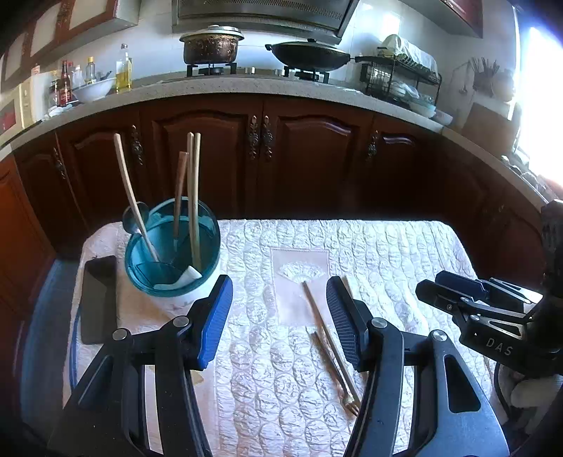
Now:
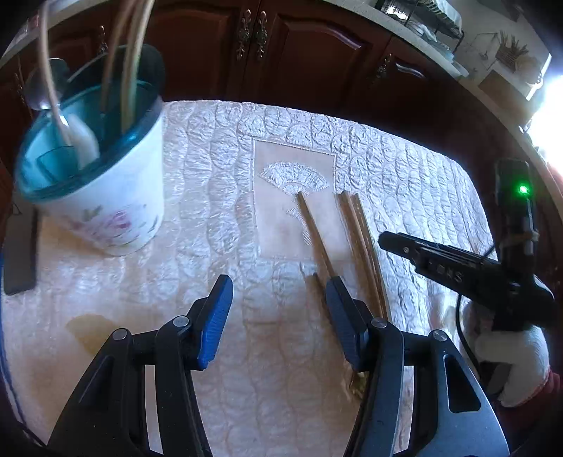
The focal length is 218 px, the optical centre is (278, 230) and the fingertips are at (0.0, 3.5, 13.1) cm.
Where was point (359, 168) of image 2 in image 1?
[346, 257]
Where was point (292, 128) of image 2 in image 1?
[296, 237]
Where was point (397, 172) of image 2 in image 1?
[378, 252]
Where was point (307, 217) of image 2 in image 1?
[309, 297]
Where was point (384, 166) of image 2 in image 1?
[367, 250]
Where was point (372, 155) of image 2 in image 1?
[356, 244]
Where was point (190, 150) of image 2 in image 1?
[230, 258]
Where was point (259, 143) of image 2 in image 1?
[275, 250]
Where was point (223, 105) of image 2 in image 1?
[249, 225]
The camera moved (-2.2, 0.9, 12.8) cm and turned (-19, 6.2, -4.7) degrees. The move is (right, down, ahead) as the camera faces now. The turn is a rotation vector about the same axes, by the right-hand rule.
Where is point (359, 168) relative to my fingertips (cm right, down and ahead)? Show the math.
In image 1: (346, 257)
Lens distortion: too large to triangulate
Estimated depth ≈ 25.9 cm
Right of the camera ≈ 10.4 cm
Down from the camera ≈ -8.0 cm
Offset = (right, down, depth) − fingertips = (10.4, -8.0, 25.9) − (0.0, 3.5, 13.1) = (10.4, -11.5, 12.8) cm
Would closing now pinch that exact spot? no
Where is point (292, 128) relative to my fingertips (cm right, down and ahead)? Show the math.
In image 1: (296, 237)
Lens distortion: too large to triangulate
Estimated depth ≈ 23.2 cm
Right of the camera ≈ 1.7 cm
Down from the camera ≈ -11.8 cm
Offset = (right, down, depth) − fingertips = (1.7, -11.8, 23.2) − (0.0, 3.5, 13.1) = (1.7, -15.3, 10.1) cm
Would closing now pinch that exact spot? no
